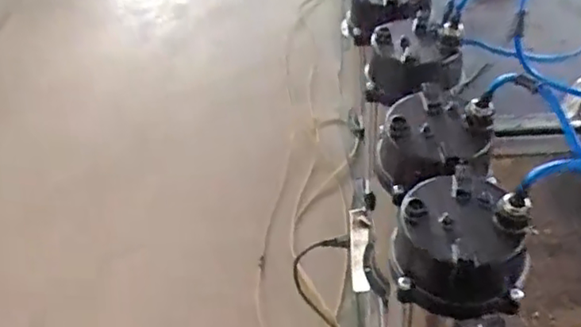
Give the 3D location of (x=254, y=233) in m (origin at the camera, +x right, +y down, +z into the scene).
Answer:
(-0.110, 0.214, 1.878)

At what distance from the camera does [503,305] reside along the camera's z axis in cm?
54.6

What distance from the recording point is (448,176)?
1.942 ft

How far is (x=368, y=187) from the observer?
89.6cm

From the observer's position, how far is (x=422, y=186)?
0.60m

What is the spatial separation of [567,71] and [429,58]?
394 mm

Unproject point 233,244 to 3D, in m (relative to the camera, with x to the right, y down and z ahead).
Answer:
(-0.175, 0.252, 1.907)

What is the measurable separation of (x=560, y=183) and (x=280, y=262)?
1.15m

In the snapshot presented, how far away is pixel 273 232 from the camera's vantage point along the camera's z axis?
6.095ft

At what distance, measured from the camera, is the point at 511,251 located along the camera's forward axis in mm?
521

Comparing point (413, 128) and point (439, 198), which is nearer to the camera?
point (439, 198)

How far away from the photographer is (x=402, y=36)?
31.02 inches

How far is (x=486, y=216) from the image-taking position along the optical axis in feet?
1.83

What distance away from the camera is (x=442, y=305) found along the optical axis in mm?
555

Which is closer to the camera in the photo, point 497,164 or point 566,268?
point 566,268

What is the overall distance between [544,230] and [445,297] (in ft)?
1.33

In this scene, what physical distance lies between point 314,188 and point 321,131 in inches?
15.28

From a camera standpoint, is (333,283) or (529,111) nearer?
(529,111)

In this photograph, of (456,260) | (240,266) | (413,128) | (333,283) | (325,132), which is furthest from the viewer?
(325,132)

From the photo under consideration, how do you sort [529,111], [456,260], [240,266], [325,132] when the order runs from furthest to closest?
1. [325,132]
2. [240,266]
3. [529,111]
4. [456,260]

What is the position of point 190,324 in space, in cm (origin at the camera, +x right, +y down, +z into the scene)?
(-33.1, 53.5, 204.9)

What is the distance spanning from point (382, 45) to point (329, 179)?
1219 millimetres

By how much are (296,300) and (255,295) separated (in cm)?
13.4
